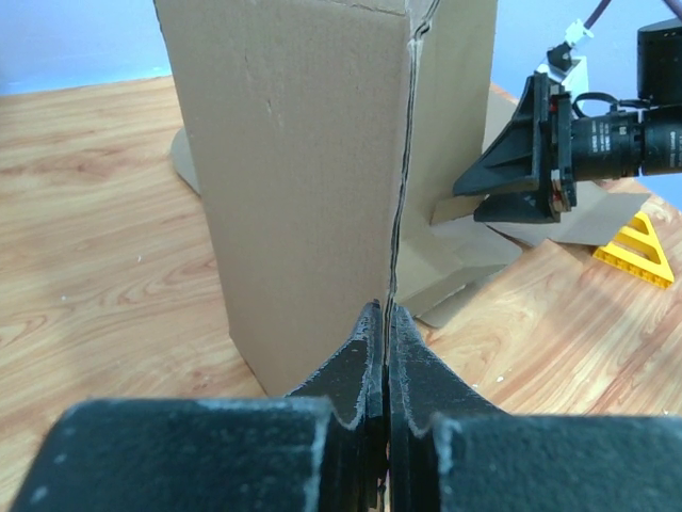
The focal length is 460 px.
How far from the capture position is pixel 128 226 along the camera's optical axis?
0.449 metres

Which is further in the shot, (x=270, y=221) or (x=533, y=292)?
(x=533, y=292)

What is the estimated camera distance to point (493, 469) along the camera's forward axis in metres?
0.030

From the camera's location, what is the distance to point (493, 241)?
515 millimetres

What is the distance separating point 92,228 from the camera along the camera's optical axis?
44.1 centimetres

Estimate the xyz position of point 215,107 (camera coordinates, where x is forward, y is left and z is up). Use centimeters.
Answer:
(22.4, 5.8, 7.0)

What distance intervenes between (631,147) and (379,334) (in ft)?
1.061

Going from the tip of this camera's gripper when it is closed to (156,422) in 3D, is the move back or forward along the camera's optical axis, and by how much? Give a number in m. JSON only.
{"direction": "back", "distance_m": 0.114}

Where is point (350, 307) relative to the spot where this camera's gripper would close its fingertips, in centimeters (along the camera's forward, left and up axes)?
(3.4, 1.1, -0.2)

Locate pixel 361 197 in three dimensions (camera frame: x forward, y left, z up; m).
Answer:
(0.157, -0.007, 0.020)

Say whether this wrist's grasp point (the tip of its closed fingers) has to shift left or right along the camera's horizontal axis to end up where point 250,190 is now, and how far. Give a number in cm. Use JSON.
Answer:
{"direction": "left", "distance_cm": 5.8}

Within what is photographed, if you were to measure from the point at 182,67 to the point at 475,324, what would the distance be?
32.7 centimetres

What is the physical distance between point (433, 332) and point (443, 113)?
0.632 feet

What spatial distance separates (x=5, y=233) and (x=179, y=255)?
0.463ft

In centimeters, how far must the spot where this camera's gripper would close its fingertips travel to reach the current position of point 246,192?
11.5

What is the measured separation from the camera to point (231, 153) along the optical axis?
23.1 cm

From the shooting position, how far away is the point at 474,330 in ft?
1.401

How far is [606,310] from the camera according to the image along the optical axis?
18.54 inches

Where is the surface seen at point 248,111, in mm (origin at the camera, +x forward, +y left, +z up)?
(199, 38, 61)

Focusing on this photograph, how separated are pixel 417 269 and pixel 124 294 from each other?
0.852 ft

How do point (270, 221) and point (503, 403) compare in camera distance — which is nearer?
point (270, 221)

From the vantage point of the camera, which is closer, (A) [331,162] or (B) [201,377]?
(A) [331,162]

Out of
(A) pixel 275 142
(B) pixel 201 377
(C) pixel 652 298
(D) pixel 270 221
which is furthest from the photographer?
(C) pixel 652 298

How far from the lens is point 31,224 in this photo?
1.424 ft

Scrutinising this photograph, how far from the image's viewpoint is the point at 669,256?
558 mm

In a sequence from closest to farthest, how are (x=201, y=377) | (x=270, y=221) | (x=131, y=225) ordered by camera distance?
(x=270, y=221) < (x=201, y=377) < (x=131, y=225)

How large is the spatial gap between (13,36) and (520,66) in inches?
29.91
